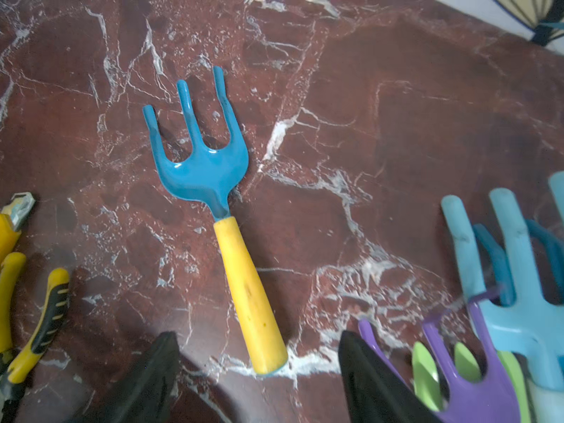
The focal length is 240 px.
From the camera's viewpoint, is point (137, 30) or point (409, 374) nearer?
point (409, 374)

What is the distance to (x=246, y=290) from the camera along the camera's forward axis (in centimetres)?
16.1

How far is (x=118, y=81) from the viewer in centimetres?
20.2

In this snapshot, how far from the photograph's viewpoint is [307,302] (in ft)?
0.60

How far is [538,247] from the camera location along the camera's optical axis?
19.2cm

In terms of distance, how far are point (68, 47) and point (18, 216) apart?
15.5 centimetres

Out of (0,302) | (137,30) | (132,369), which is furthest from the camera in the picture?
(137,30)

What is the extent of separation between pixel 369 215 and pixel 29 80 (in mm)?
331

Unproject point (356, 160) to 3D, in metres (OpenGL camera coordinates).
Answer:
(0.058, 0.038, -0.197)

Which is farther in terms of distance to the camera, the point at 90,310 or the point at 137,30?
the point at 137,30

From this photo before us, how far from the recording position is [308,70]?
20.5 centimetres

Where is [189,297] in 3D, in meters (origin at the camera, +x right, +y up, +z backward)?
(-0.074, -0.064, -0.183)

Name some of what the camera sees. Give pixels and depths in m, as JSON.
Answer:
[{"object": "rake", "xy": [217, 204], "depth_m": 0.179}]

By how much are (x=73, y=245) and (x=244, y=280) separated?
15.4cm

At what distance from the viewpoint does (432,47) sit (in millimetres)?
208

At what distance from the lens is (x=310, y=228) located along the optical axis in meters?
0.19

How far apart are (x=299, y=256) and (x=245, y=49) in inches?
6.81

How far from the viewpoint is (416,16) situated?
0.691 ft
